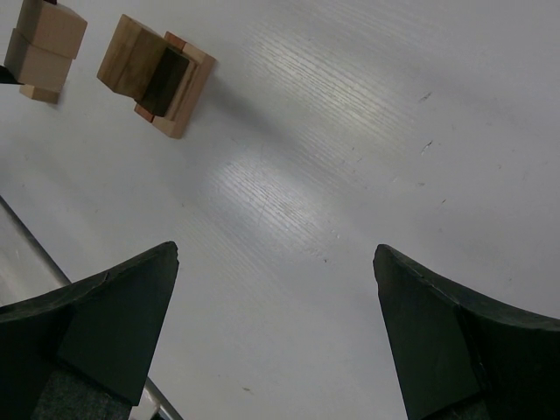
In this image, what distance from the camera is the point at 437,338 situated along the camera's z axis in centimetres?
8.6

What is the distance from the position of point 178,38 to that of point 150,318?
30.5 centimetres

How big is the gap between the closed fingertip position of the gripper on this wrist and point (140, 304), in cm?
5.8

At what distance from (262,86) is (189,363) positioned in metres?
0.293

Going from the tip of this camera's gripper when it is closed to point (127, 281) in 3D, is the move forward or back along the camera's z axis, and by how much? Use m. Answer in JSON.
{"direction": "back", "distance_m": 0.045}

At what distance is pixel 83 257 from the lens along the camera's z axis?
1.425 ft

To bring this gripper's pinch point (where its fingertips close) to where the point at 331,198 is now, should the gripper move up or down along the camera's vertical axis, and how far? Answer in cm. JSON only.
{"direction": "up", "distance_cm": 2.7}

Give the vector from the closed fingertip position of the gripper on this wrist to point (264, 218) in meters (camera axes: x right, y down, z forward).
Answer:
(-0.015, -0.009, 0.169)

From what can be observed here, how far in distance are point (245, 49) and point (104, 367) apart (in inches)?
11.73

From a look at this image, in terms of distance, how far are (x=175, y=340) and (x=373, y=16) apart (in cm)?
36.6

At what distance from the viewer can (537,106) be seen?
22.6 centimetres

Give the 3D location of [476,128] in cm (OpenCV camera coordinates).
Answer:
(13.4, -5.7, 24.2)

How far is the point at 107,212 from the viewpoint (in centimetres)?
41.1

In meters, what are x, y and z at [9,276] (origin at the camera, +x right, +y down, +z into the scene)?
(-0.413, 0.101, 0.506)

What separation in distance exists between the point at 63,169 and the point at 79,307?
1.452 feet

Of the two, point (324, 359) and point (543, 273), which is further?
point (324, 359)

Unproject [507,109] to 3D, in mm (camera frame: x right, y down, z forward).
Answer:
(151, -67, 233)

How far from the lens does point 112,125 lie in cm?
40.1

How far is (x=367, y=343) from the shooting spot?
0.281 meters

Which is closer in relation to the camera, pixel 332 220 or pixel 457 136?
pixel 457 136

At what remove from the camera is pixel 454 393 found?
0.077 metres

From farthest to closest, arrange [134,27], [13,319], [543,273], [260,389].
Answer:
[260,389], [134,27], [543,273], [13,319]

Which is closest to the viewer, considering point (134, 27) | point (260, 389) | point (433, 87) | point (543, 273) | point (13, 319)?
point (13, 319)

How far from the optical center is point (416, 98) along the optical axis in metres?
0.258

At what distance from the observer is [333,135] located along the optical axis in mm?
287

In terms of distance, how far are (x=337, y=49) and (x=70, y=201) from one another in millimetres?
378

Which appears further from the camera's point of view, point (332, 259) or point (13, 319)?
point (332, 259)
